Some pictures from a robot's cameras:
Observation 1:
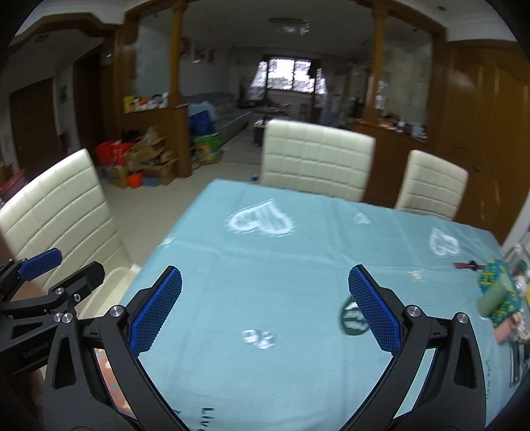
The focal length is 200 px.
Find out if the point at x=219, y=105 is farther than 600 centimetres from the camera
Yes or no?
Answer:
no
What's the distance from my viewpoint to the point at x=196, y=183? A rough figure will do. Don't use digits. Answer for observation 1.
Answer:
two hundred twenty-two centimetres
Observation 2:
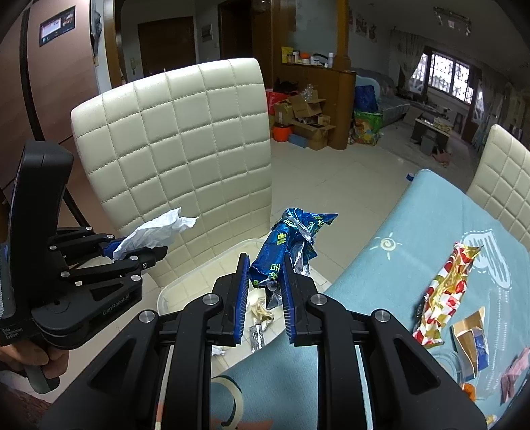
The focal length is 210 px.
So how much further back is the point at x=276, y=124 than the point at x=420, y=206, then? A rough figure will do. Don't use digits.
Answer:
one hundred eighty-six centimetres
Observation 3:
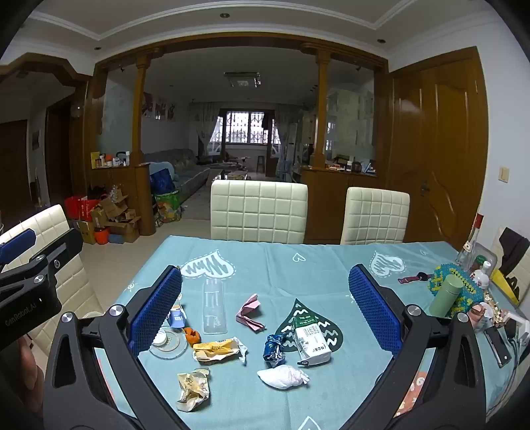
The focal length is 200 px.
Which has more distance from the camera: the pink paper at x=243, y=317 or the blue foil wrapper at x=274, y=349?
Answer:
the pink paper
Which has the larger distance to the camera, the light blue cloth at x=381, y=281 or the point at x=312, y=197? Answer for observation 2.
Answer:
the point at x=312, y=197
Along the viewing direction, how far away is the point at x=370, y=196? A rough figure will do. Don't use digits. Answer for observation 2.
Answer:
one hundred fifty centimetres
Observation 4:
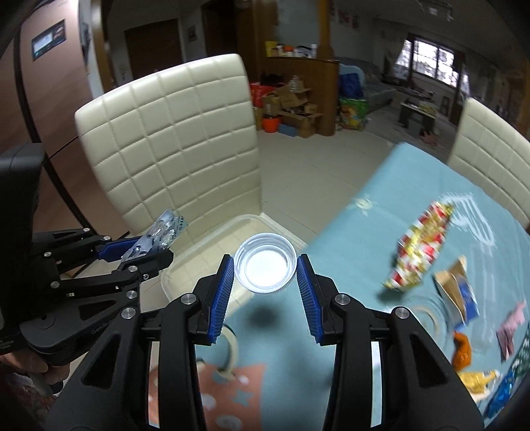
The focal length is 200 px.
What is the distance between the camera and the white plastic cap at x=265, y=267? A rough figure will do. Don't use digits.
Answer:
thirteen centimetres
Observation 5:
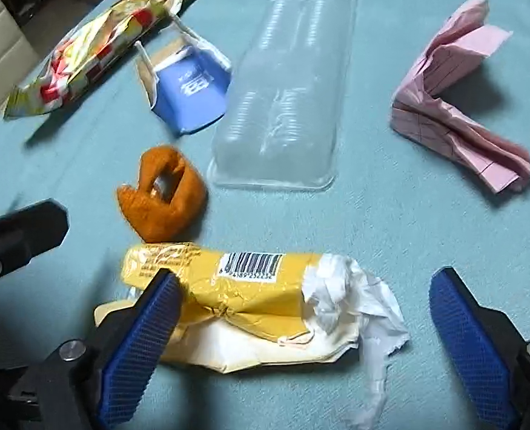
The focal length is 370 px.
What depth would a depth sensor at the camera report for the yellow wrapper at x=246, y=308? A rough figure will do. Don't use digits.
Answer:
eleven centimetres
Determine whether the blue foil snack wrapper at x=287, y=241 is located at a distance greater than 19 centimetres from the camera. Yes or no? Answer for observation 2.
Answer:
no
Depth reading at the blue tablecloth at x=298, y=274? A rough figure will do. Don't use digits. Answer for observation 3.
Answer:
fifty-seven centimetres
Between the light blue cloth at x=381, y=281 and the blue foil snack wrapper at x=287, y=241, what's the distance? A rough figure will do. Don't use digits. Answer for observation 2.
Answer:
fifteen centimetres
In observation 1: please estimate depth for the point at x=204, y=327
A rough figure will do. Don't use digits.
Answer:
twenty-eight centimetres
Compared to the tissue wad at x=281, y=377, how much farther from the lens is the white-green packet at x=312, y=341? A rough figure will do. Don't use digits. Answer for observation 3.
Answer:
six centimetres
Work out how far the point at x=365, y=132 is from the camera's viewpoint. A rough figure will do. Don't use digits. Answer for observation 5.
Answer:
fifteen centimetres
